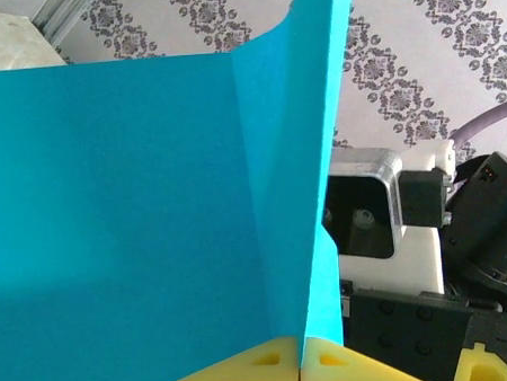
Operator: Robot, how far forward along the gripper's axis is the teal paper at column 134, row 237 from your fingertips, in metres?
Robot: 0.053 m
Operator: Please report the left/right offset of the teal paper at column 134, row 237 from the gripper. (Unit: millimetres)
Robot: Left 53 mm
